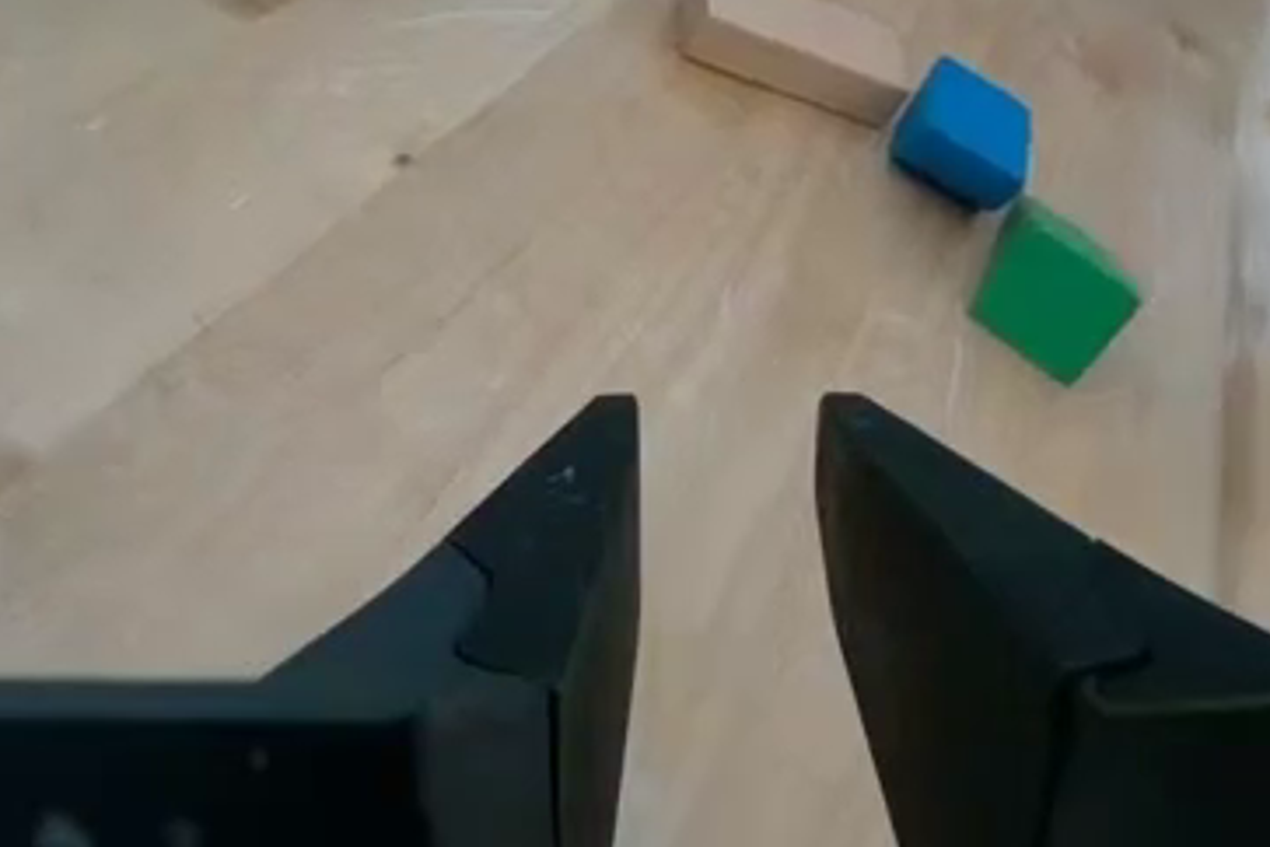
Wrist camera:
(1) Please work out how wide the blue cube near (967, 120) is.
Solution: I'd put it at 3.3 cm.
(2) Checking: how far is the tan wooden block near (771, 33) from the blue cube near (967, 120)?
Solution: ~5.5 cm
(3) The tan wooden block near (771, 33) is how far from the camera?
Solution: 28.9 cm or so.
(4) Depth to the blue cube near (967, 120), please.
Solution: Looks like 28.8 cm.
